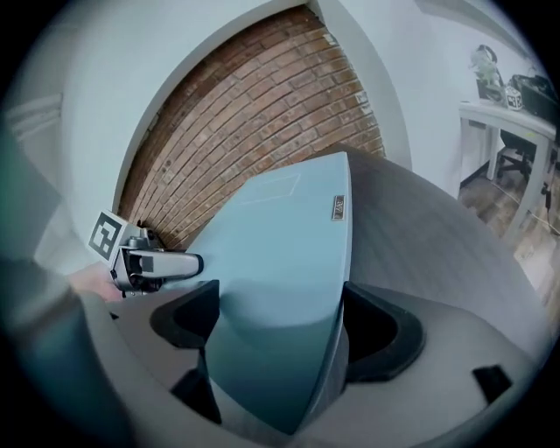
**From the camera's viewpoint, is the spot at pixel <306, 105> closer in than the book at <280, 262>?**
No.

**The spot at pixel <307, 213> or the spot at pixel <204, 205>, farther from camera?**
spot at pixel <204, 205>

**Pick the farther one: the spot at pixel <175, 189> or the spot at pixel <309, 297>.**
spot at pixel <175, 189>

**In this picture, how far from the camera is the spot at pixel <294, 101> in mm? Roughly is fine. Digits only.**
454

